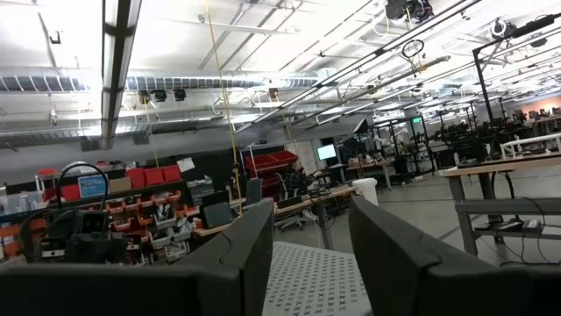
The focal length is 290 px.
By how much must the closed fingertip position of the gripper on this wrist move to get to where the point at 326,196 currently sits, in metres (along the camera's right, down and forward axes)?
(0.429, 0.337, 2.720)

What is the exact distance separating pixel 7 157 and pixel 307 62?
468.3cm

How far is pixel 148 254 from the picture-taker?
2.038 m

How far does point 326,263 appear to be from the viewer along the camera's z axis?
0.386m

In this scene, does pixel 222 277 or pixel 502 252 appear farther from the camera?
pixel 502 252

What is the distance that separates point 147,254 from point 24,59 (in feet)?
8.383

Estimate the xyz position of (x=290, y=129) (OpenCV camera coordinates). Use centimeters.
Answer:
(16.2, -58.7, 546.3)

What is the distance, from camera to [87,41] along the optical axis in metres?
2.841

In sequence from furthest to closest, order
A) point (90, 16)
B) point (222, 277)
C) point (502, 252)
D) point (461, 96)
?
1. point (461, 96)
2. point (90, 16)
3. point (502, 252)
4. point (222, 277)

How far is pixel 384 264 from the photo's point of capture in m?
0.077

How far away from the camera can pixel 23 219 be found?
202.1cm

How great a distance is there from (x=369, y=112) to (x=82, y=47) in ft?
15.810

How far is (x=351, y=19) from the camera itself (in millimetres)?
3780

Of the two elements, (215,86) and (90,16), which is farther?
(215,86)

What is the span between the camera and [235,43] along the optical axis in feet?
12.175

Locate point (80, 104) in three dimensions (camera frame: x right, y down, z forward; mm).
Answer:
(-2749, -765, 3849)

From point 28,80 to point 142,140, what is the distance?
6.193 ft

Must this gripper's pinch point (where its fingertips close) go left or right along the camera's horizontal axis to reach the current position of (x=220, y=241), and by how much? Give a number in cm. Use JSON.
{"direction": "left", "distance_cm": 2.6}

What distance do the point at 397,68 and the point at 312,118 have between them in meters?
1.833

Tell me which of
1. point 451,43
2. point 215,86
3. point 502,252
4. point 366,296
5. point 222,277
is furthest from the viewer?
point 451,43

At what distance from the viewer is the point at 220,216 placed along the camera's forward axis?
7.467 ft

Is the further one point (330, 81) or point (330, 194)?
point (330, 81)

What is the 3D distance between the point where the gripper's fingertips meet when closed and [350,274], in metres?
0.263

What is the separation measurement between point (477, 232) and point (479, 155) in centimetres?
63.6

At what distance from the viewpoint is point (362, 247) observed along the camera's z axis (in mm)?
91

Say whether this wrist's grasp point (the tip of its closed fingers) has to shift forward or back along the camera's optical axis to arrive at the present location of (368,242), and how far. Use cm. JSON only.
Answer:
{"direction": "back", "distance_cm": 2.3}

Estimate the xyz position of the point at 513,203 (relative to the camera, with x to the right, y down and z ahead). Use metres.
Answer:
(1.692, 0.314, 2.069)
